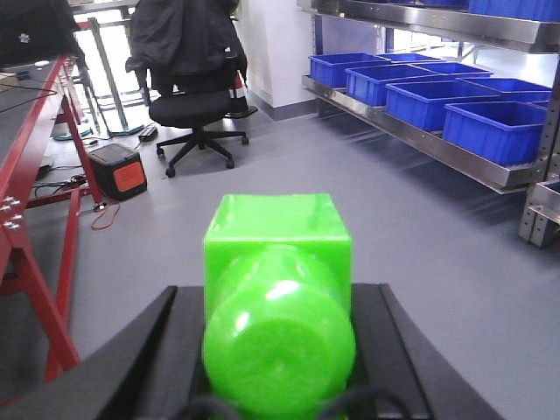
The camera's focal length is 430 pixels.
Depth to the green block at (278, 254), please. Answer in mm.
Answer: 95 millimetres
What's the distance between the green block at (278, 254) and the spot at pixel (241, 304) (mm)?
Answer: 16 millimetres
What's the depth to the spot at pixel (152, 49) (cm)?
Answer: 261.3 centimetres
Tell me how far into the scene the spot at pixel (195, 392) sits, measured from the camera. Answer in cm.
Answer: 8.1 centimetres
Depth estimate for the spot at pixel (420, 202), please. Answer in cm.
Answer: 216.0 centimetres
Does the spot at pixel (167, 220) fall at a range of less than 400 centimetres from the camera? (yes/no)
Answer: yes
